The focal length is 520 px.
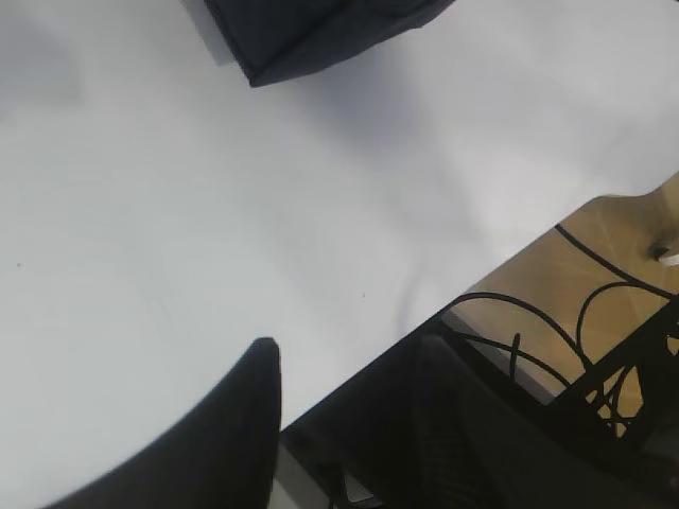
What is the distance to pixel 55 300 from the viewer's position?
0.244 meters

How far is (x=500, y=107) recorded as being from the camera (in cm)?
33.8

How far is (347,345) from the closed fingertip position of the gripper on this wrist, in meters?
0.185

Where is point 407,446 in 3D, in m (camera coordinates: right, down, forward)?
(0.075, 0.231, 0.581)

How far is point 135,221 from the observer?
10.09 inches

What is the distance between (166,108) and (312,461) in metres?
0.565

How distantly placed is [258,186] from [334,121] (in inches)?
2.27

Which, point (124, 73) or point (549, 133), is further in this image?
point (549, 133)

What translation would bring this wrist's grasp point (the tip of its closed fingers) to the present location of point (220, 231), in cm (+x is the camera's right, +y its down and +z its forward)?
(-6.5, -3.5, 15.2)

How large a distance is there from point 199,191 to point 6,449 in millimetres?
147

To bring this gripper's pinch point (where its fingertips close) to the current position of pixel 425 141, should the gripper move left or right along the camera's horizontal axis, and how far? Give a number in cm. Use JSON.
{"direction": "right", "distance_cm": 5.0}

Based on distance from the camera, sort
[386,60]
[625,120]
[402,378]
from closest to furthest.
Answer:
[386,60] < [625,120] < [402,378]

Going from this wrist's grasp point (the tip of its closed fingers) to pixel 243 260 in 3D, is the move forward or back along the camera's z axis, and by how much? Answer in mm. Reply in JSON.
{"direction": "forward", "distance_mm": 157}

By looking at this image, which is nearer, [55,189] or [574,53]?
[55,189]

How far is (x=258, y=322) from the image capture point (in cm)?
28.2

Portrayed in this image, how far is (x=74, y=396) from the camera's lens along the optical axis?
249mm

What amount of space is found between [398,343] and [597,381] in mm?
299

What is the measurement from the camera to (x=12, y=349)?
23.8 centimetres

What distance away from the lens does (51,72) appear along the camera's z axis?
0.241 m

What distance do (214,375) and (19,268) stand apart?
0.105 metres

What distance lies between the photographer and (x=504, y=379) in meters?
0.609

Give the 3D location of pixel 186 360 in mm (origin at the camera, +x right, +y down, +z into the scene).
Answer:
(-78, 62, 268)

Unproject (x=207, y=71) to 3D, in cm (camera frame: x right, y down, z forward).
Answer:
(-6.7, -8.5, 26.7)

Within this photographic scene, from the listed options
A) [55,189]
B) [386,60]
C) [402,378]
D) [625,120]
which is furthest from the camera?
[402,378]

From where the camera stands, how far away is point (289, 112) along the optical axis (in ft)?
0.932

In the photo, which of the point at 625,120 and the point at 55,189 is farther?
the point at 625,120

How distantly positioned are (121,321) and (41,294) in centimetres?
3.7
